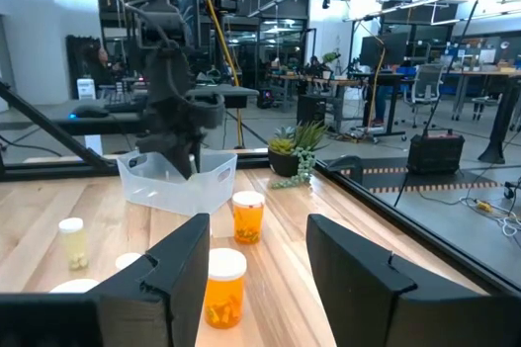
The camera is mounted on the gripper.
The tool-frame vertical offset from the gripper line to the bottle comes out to 5.8 in down.
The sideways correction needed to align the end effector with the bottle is 0.7 in left.
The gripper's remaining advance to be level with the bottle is 5.5 in.
